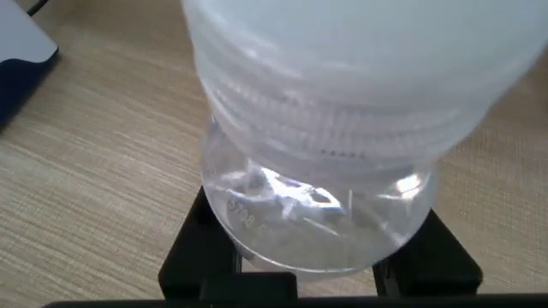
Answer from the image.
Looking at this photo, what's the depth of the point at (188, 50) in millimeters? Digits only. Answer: 272
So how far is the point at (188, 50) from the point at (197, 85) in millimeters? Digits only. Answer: 44
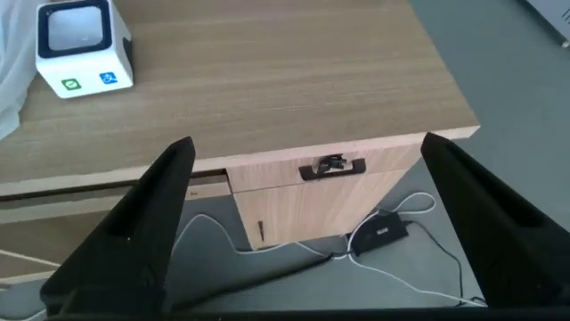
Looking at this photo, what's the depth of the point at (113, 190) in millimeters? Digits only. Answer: 397
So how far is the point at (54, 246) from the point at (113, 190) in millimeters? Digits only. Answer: 552
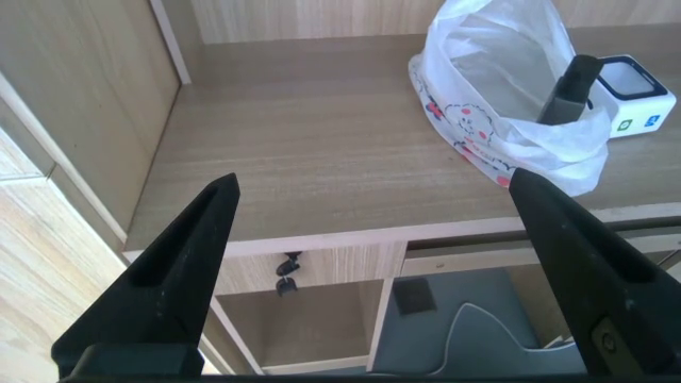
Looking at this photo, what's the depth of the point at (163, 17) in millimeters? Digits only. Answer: 469
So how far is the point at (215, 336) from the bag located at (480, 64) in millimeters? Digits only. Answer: 637
